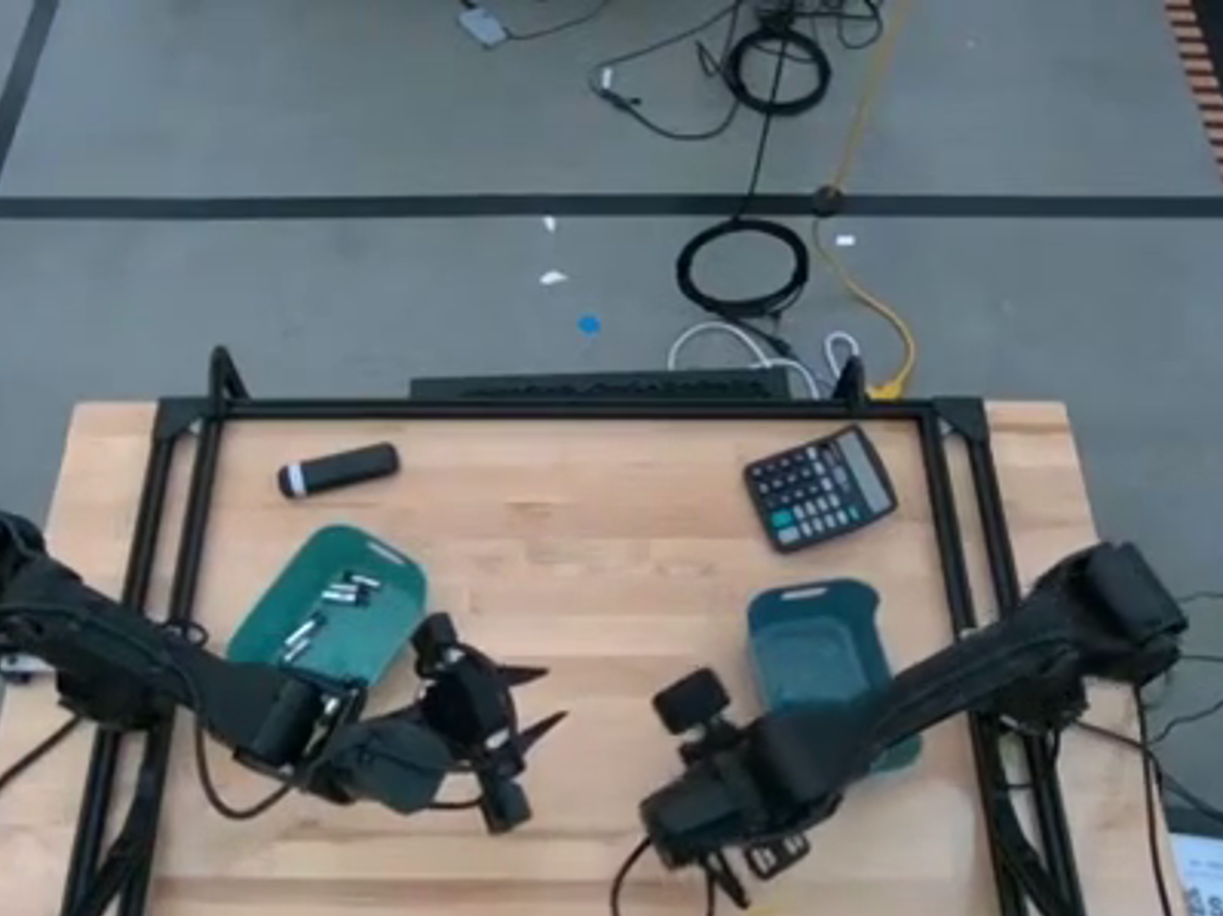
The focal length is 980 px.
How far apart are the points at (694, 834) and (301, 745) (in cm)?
29.3
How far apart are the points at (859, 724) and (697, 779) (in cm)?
13.5
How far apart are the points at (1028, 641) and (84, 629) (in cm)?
62.5
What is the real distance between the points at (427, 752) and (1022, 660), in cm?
39.7
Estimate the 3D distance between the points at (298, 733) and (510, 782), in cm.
16.6
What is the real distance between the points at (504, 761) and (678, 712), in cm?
16.2
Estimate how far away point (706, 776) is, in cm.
73.5
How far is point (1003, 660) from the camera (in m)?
0.637
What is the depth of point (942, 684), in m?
0.648
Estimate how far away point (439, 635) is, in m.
0.786
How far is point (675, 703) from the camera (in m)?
0.836
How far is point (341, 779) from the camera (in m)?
0.689
